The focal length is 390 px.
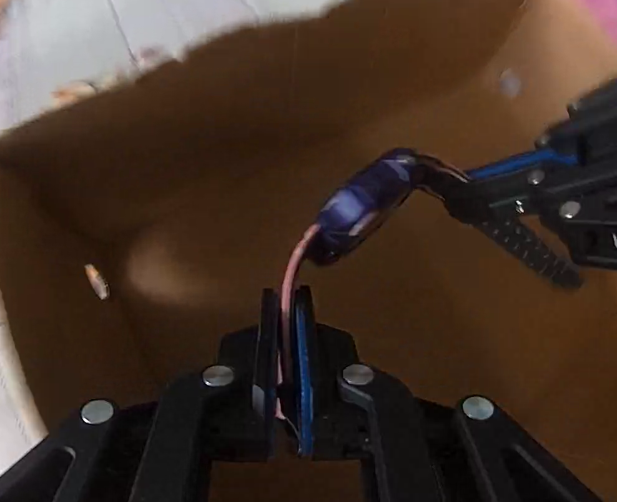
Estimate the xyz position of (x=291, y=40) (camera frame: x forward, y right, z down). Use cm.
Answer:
(13.4, -0.6, -8.2)

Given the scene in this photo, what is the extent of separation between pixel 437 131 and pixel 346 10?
0.123m

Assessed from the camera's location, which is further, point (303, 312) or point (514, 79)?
point (514, 79)

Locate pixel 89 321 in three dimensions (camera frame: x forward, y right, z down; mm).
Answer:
(139, -90, 32)

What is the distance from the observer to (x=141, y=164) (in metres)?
0.150

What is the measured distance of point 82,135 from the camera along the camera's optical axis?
0.386 ft

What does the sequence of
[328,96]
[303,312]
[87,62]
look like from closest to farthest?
[303,312] < [328,96] < [87,62]

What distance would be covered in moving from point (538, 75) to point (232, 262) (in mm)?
230

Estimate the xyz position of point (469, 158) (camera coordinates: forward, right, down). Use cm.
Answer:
(23.6, 10.9, -5.9)

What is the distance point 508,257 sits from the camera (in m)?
0.223

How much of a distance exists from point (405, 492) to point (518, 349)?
7.86 inches

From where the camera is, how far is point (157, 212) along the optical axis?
7.66 inches

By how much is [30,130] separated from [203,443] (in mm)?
113

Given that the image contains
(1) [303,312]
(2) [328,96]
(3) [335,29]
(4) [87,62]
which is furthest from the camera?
(4) [87,62]

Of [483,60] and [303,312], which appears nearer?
[303,312]

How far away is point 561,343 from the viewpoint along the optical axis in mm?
213

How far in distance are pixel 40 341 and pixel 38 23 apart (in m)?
0.316

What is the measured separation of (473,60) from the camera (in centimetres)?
22.2

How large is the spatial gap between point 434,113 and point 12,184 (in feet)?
0.798

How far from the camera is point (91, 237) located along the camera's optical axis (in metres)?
0.177

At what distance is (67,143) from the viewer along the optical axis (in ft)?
0.380

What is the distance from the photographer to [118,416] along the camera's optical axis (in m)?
0.065

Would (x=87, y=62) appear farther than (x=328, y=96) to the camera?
Yes
